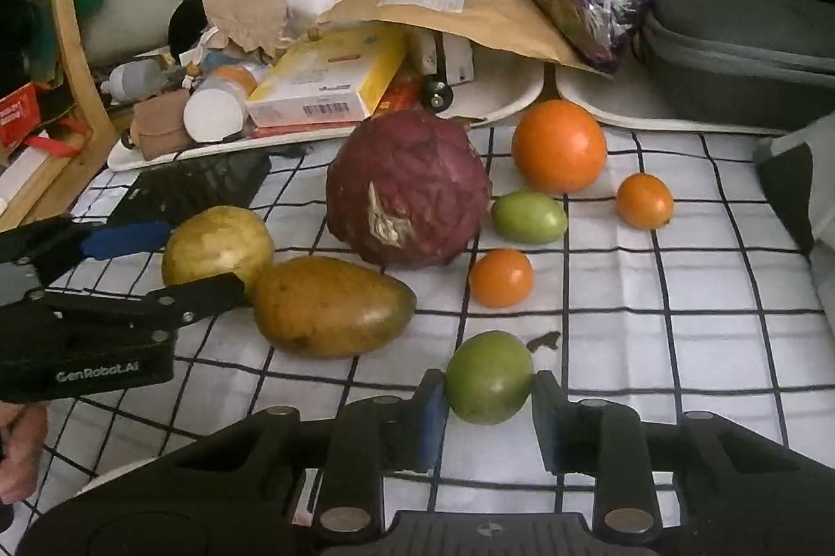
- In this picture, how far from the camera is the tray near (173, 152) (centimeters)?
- 34.0 cm.
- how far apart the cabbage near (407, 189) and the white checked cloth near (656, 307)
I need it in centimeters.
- 12.1 cm.
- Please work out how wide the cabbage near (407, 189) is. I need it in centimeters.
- 7.4 cm.
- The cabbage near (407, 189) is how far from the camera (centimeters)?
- 19.6 cm.
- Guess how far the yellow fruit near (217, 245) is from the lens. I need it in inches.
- 8.3 in.
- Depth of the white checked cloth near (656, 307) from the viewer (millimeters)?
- 209 mm.
